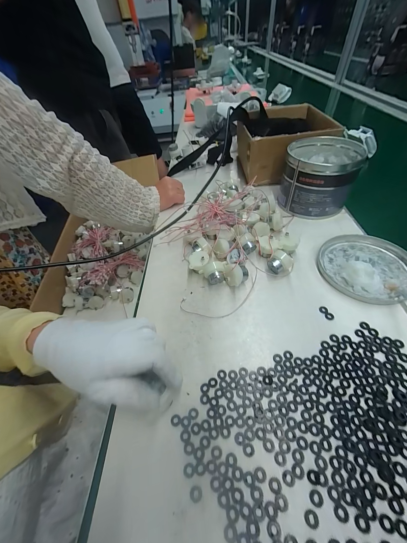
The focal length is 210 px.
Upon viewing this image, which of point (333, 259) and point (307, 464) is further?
point (333, 259)

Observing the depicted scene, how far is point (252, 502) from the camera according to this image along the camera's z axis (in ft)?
0.572

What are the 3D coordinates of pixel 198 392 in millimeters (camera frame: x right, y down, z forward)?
(-6, 133, 231)

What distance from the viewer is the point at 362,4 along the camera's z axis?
1039mm

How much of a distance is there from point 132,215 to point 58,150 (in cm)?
15.3

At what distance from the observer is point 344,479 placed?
0.178 metres

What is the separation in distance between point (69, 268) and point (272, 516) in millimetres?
581

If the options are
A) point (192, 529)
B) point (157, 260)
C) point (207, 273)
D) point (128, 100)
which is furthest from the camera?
point (128, 100)

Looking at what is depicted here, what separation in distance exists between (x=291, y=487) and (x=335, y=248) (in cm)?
31.6

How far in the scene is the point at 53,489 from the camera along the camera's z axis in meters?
0.238

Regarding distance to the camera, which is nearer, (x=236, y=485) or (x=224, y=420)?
(x=236, y=485)

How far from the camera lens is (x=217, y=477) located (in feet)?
0.611

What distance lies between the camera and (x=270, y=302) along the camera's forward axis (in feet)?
0.982

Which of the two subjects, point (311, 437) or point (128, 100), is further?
point (128, 100)

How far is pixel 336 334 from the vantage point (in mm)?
258

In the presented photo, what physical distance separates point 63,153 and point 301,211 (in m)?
0.411

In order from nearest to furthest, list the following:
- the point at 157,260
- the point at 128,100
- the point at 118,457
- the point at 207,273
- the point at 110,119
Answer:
the point at 118,457 < the point at 207,273 < the point at 157,260 < the point at 110,119 < the point at 128,100

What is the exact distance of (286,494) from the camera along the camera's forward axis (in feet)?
0.575

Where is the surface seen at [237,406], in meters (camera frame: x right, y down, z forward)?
(0.035, 0.141, 0.219)

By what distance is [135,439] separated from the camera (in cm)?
20.6

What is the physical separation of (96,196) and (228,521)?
1.453 feet

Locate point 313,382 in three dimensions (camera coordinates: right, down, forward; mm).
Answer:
(119, 121, 228)

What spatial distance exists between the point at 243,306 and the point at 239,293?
2.3cm
